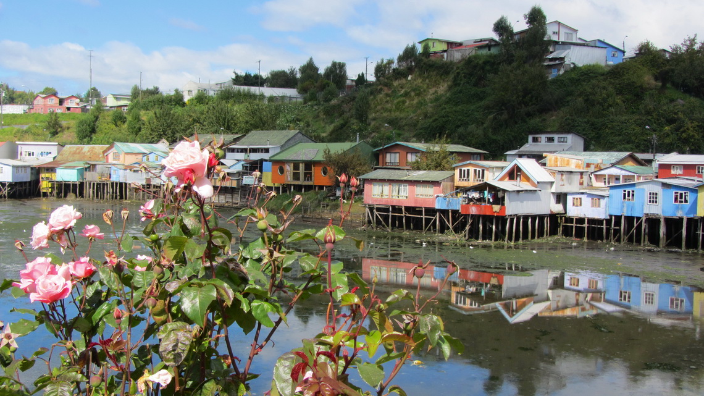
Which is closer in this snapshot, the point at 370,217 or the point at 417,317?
the point at 417,317

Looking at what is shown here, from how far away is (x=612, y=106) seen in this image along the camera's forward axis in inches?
1984

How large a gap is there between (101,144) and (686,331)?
7184cm

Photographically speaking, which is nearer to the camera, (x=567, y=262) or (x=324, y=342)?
(x=324, y=342)

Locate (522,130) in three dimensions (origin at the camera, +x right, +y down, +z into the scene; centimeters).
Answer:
(1452, -572, 5041)

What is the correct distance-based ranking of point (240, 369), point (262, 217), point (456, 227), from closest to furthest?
point (262, 217) → point (240, 369) → point (456, 227)

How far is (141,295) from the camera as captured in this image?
125 inches

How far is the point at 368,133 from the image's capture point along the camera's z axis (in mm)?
59781

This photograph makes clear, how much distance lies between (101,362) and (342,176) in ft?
5.86

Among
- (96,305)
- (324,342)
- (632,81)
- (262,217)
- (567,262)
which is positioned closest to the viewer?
(324,342)

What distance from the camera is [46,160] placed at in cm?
6056

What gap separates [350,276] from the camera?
10.3ft

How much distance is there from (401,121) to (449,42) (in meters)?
20.9

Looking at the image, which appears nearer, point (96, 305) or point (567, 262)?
point (96, 305)

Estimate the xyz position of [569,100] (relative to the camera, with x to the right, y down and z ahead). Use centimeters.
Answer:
(1940, -872, 5297)

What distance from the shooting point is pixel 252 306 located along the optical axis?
2770 mm

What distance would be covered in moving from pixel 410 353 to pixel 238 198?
46.0 meters

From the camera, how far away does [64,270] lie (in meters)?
3.02

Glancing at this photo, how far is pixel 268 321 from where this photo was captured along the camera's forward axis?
8.98 ft

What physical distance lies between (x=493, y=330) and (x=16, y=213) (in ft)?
121

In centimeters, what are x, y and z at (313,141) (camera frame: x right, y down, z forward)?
(-348, -507, 5347)

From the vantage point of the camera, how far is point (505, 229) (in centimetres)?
3356

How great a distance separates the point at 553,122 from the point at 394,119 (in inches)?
656
